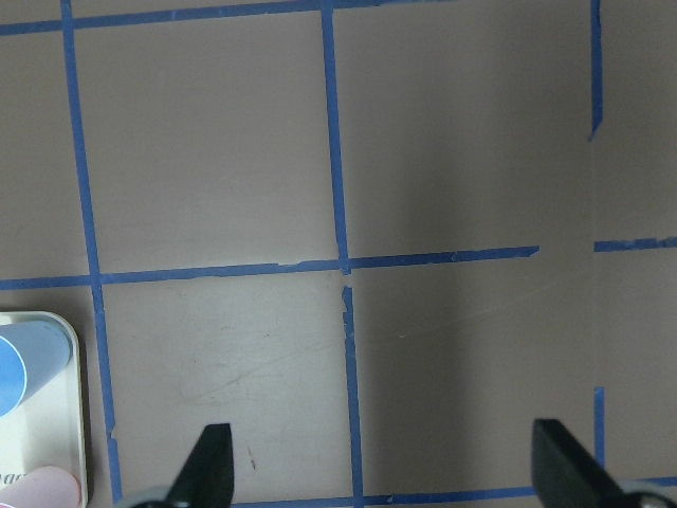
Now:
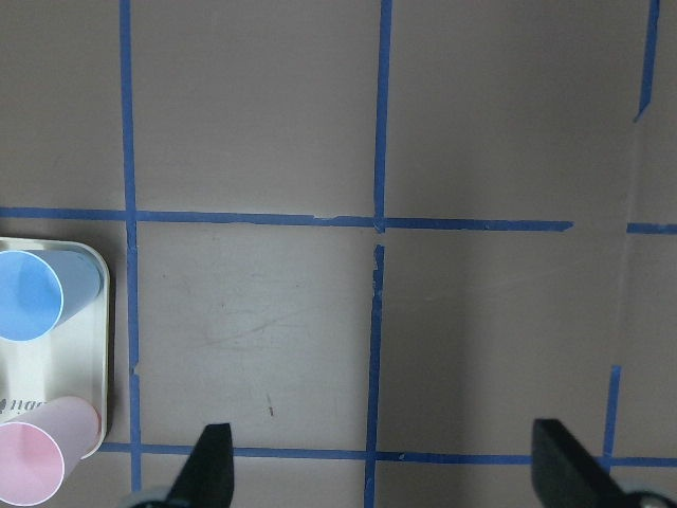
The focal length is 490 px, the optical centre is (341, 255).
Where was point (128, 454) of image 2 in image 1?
out of view
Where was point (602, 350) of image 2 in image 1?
[583, 373]
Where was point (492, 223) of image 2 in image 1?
[457, 255]
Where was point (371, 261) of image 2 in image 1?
[340, 304]
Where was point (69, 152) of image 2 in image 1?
[29, 222]
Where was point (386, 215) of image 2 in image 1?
[350, 256]
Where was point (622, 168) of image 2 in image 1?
[582, 188]
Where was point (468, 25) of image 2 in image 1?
[412, 62]
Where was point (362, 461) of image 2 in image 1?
[350, 506]
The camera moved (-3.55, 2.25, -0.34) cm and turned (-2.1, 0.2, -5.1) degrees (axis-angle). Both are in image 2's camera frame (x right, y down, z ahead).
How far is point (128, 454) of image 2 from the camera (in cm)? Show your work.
In image 1: out of view, so can't triangulate
Depth ≈ 50.4 cm
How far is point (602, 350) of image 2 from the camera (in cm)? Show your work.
In image 1: (583, 373)
Lens distortion: small
With the camera's turn undone = (583, 373) rotated by (2.1, -0.2, 5.1) degrees = (568, 375)
Shift in x = 568 - 602 = -34 px
Pixels from centre = 568 - 341 = 227 px
Depth = (focal length * move right - pixels from centre * move ahead) / shift = (490 * (-3.55) - 227 * (-0.34)) / (-34) = (-1739.5 - (-77.18)) / (-34) = -1662.32 / (-34) = 48.9 cm
